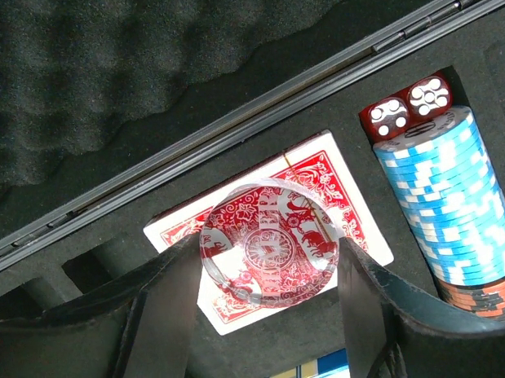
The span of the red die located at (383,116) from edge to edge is 0.02 m.
